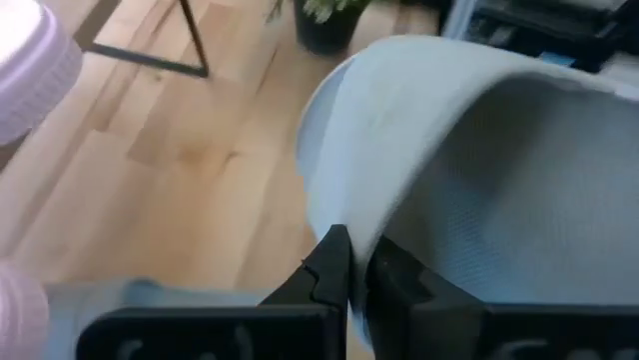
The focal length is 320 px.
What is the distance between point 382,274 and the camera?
0.07m

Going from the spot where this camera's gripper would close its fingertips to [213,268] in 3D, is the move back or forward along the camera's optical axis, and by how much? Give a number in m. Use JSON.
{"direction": "forward", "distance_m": 0.163}

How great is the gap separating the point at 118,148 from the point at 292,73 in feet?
0.64

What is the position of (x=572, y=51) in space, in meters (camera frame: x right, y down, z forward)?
(0.330, -0.173, 0.422)

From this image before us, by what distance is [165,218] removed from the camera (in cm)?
28.4

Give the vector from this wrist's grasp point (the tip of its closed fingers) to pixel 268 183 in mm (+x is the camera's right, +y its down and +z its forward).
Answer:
(-62, -19, 200)

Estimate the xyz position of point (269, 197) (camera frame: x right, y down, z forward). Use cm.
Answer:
(-5.0, 1.4, 30.5)

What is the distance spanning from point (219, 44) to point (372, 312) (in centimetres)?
37.0

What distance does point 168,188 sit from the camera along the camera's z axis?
295 millimetres

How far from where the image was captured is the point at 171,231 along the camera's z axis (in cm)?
28.0

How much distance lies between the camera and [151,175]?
11.70 inches

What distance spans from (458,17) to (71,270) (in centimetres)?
45.7

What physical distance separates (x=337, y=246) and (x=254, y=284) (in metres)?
0.21

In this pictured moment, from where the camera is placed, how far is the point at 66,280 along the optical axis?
0.25m

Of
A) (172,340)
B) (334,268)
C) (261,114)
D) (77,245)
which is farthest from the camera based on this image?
(261,114)

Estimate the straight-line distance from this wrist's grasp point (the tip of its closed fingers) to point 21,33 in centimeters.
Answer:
14.9

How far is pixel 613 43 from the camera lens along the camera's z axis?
403mm

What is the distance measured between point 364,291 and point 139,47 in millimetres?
384

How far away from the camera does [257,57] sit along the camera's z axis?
369 millimetres

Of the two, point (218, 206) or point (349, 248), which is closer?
point (349, 248)

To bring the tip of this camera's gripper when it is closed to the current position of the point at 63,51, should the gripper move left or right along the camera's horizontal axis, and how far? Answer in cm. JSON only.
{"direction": "left", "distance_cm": 11.6}

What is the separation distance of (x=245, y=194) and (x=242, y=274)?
0.07m

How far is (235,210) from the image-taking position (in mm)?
295

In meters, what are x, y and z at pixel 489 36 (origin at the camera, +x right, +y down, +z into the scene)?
(0.227, -0.198, 0.434)

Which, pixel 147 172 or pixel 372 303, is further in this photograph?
pixel 147 172

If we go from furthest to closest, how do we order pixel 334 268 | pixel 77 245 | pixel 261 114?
pixel 261 114 > pixel 77 245 > pixel 334 268

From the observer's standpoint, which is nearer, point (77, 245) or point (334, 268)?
point (334, 268)
